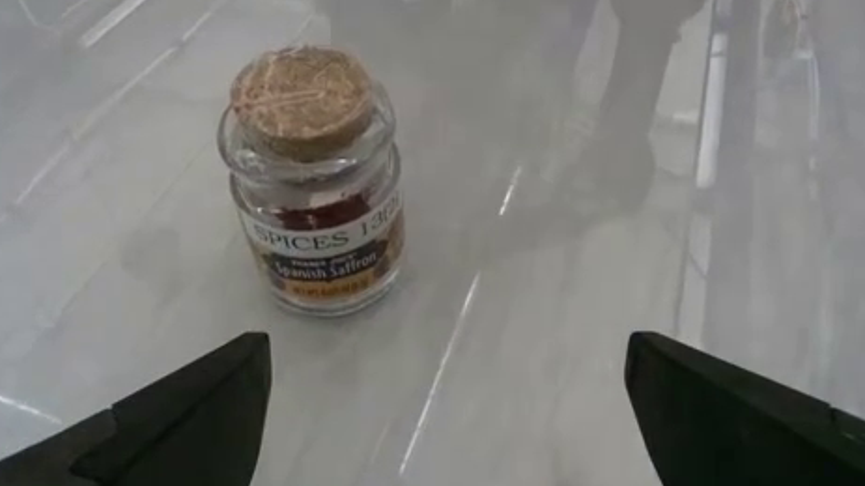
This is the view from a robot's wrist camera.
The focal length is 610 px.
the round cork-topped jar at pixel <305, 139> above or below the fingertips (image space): above
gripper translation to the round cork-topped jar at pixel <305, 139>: left by 1.1 in / up by 1.4 in / forward by 0.9 in
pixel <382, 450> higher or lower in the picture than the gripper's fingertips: lower
